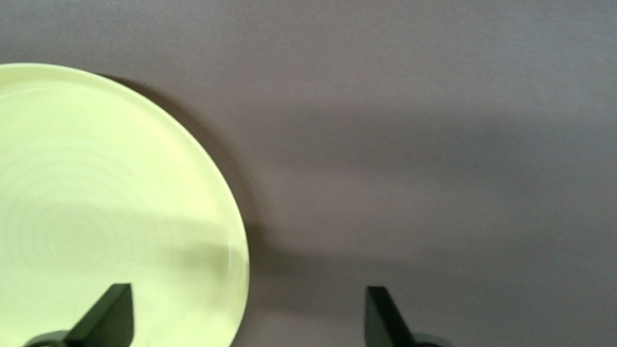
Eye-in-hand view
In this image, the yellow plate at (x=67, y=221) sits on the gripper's left.
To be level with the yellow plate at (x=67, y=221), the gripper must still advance 39 mm.
